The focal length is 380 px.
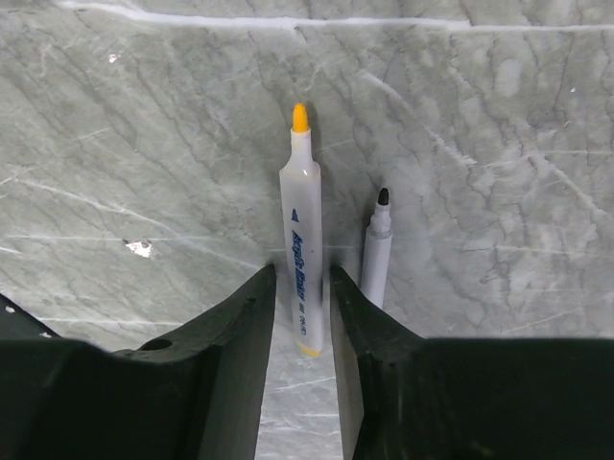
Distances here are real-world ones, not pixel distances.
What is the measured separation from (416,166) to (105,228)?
0.111 metres

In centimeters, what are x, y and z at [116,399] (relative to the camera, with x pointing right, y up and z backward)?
(-2.1, -1.8, -4.0)

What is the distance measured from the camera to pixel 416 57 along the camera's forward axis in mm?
98

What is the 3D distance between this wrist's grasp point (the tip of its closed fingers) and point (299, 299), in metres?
0.010

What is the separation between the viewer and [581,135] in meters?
0.111

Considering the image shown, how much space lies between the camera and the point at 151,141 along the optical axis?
11.4 cm

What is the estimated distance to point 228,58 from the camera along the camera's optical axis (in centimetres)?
9.8

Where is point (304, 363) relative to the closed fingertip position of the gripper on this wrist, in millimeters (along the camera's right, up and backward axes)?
(0, -51, -44)

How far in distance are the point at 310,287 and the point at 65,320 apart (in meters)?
0.117

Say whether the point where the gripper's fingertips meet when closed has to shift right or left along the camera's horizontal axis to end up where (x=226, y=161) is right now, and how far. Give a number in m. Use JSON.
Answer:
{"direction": "left", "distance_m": 0.022}

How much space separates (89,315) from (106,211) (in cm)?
6.6

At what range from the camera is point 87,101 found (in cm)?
10.6

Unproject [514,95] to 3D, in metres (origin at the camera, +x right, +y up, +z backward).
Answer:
(0.056, 0.037, -0.104)

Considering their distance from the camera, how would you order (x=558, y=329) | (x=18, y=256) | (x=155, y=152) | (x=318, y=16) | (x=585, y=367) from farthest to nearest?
1. (x=558, y=329)
2. (x=18, y=256)
3. (x=155, y=152)
4. (x=318, y=16)
5. (x=585, y=367)

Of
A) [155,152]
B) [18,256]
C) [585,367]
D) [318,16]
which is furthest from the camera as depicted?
[18,256]

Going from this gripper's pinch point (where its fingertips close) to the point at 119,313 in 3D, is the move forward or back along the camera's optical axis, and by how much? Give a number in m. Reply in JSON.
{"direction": "forward", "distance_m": 0.019}

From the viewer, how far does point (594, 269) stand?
148mm

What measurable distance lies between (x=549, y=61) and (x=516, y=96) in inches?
0.42

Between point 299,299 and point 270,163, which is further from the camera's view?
point 299,299

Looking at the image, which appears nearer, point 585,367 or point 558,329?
point 585,367

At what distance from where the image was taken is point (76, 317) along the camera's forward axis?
170 mm

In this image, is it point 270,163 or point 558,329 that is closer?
point 270,163

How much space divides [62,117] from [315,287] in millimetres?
99

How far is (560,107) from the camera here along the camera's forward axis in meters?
0.106

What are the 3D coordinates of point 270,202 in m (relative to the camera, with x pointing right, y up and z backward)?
(-0.015, 0.009, -0.128)

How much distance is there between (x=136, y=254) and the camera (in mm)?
144

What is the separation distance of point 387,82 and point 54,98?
93mm
